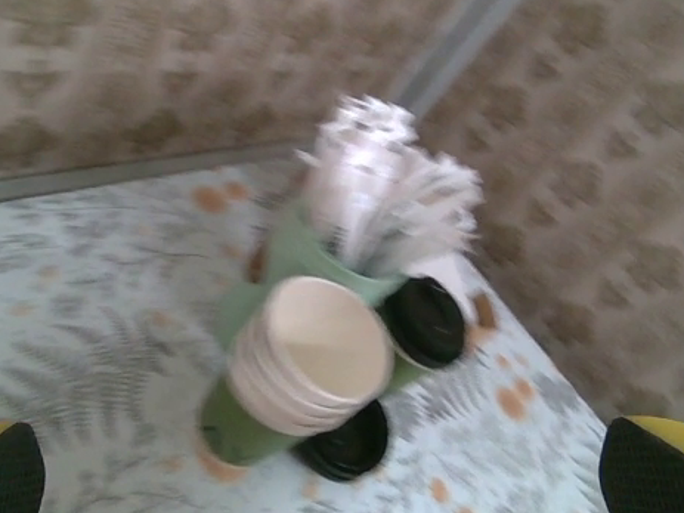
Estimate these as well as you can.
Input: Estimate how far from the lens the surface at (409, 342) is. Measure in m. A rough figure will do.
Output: Its depth is about 0.47 m.
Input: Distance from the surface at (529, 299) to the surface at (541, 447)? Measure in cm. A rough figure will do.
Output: 25 cm
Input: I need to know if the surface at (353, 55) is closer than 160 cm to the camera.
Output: yes
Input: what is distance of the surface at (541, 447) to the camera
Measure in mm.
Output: 660 mm or so.
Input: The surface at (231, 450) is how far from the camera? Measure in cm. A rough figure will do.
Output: Depth: 41 cm.
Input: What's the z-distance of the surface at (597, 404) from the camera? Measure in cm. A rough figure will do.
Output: It's roughly 83 cm from the lens.
